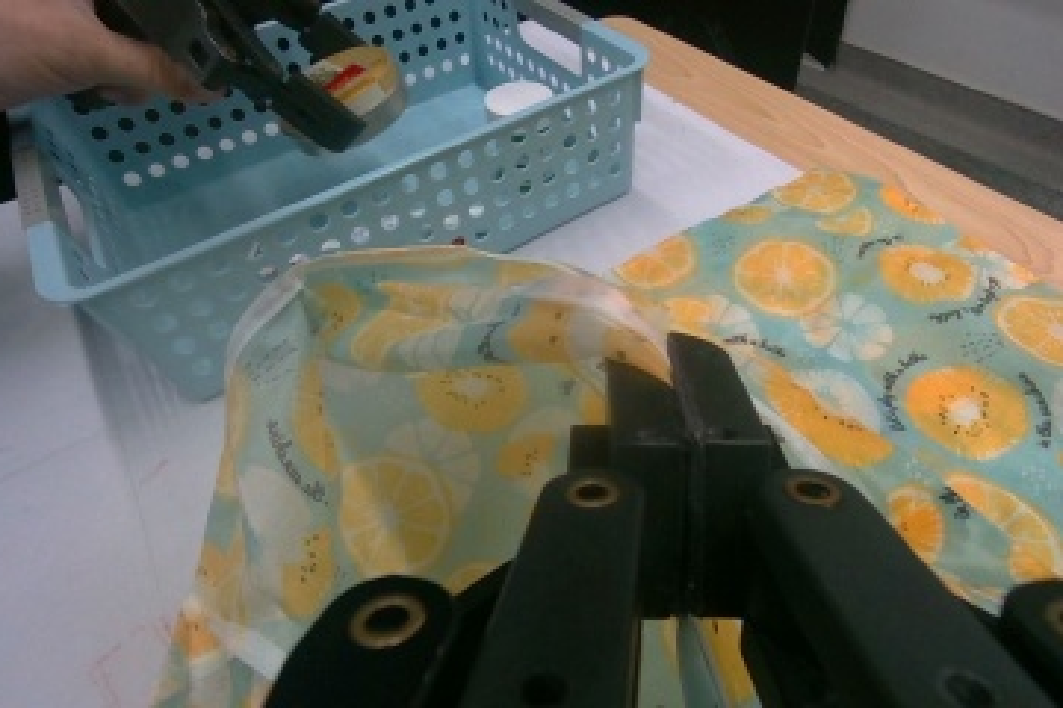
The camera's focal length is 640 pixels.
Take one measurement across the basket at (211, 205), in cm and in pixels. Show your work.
True span ~ 27.9 cm
Edge pixels: (37, 280), (638, 75)
Apparent span = sqrt((638 - 37)**2 + (280 - 75)**2) = 635 px
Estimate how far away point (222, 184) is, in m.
0.42
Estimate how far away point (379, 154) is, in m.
0.44
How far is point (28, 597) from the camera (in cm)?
25.0
